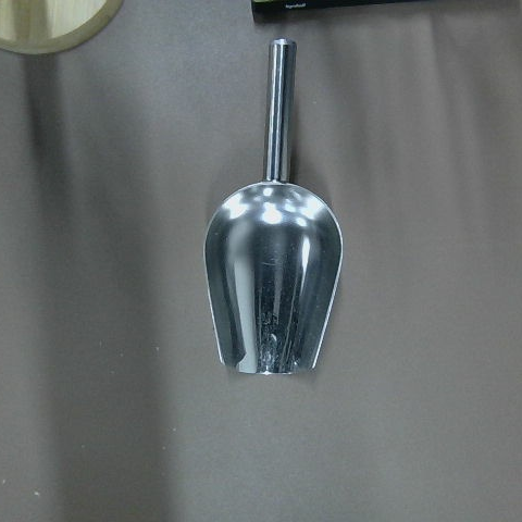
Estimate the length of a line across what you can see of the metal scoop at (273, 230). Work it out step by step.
Real size: about 23.4 cm
Edge pixels: (273, 41), (273, 372)
Size in the image = 372 - 41 = 331 px
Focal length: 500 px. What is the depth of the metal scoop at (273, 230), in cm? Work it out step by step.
Distance from the camera = focal length * real size / size in the image = 500 * 23.4 / 331 = 35.3 cm
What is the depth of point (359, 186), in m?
0.393
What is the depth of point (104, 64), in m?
0.382
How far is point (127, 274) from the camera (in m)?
0.384
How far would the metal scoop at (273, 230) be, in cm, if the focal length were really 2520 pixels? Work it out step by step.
Distance from the camera = focal length * real size / size in the image = 2520 * 23.4 / 331 = 178.2 cm
